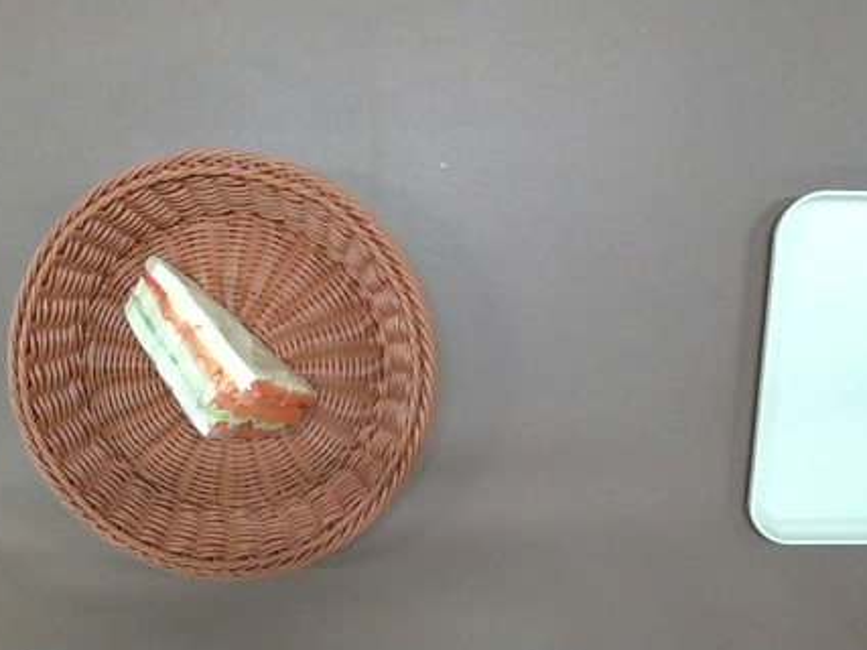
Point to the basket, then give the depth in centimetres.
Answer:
(360,468), 58 cm
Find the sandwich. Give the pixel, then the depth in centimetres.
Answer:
(214,350), 48 cm
